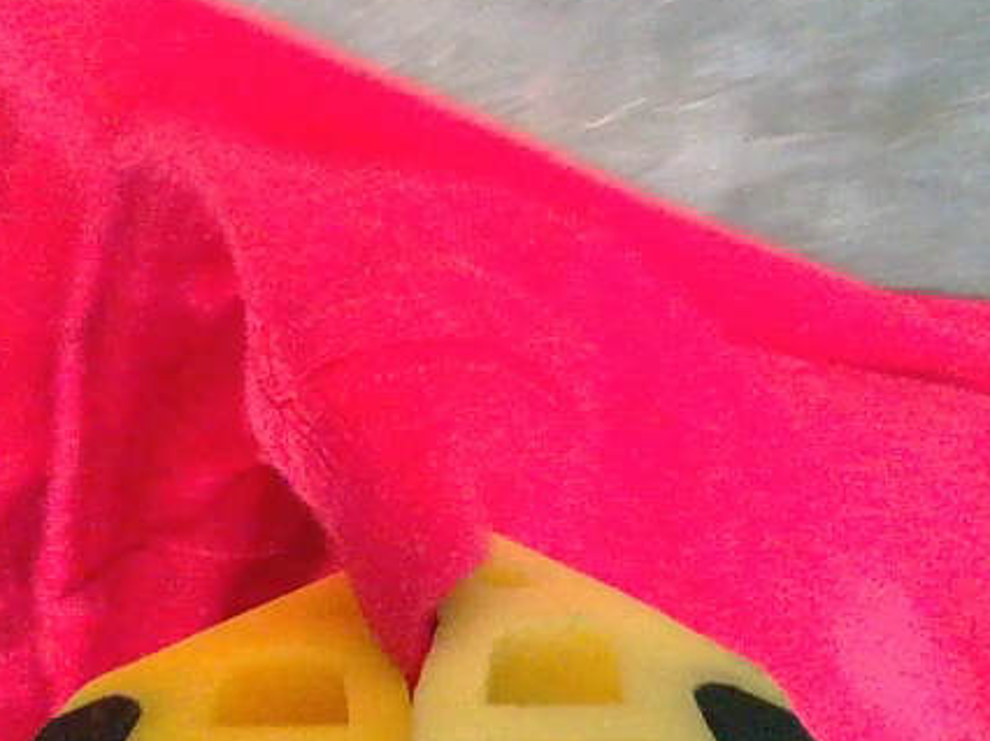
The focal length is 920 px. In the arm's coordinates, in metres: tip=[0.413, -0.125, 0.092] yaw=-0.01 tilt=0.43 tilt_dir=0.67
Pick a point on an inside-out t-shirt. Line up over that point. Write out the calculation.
Inside-out t-shirt: at (607, 386)
Going straight down, the gripper lands at: (281, 372)
Offset right in the image ≈ 0.062 m
Offset up in the image ≈ -0.007 m
Image right, in the arm's axes = (cos(yaw), sin(yaw)) = (cos(-0.01), sin(-0.01)) = (1.000, -0.010)
Image up, in the arm's axes = (-sin(yaw), cos(yaw)) = (0.010, 1.000)
Move = offset right × image right + offset up × image up = 0.062 × (1.000, -0.010) + (-0.007) × (0.010, 1.000) = (0.062, -0.008) m
New position = tip + move = (0.413, -0.125) + (0.062, -0.008) = (0.475, -0.133) m
Length of the move = √(0.062² + (-0.008)²) = 0.063 m
Lined up before moving (within 0.02 m)? 0.063 ≥ 0.02, so no
